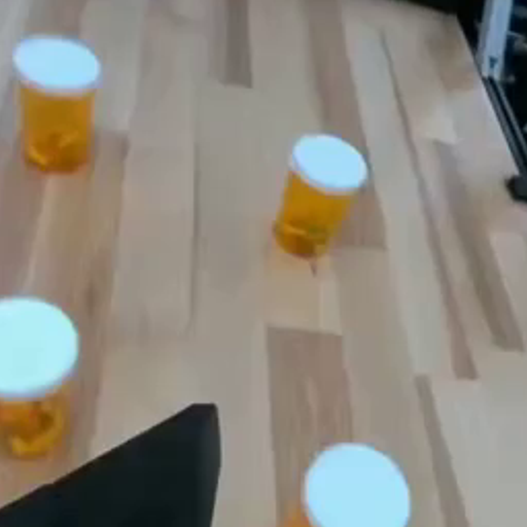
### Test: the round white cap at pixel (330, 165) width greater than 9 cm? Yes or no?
no

